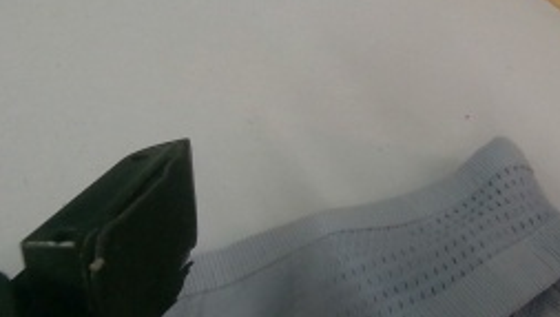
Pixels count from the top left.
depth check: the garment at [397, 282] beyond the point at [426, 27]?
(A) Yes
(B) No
B

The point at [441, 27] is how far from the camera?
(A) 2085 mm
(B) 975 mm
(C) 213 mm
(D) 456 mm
C

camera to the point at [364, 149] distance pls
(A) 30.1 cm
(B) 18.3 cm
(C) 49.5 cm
B

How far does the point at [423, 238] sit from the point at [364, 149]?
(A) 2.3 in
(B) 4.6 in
A

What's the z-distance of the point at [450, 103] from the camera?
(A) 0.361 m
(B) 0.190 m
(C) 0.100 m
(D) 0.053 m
B

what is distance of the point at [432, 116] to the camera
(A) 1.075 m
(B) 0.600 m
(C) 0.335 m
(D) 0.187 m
D

